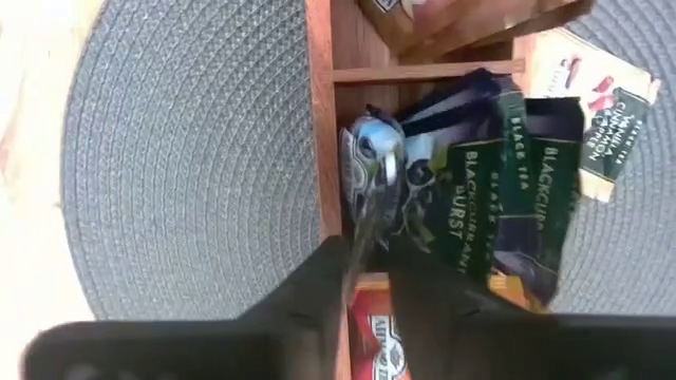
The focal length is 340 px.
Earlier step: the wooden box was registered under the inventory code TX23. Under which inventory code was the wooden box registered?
Inventory code TX23
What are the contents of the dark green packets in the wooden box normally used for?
Brewing tea
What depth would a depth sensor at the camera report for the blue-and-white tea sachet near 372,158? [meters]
approximately 0.110 m
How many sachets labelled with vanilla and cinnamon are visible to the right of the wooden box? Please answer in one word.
One
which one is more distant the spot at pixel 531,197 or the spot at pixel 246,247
the spot at pixel 246,247
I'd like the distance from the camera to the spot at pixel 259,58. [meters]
approximately 0.157 m
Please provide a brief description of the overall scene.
A wooden box with compartments holds several tea sachets, including dark green and navy blackcurrant ones and a red one. Grey woven matting is visible on both sides of the box, and a sachet lies outside it on the right. The blurred dark parts of a gripper appear at the bottom of the view.
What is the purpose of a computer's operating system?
An operating system manages the computer's hardware and allows other programs to run.
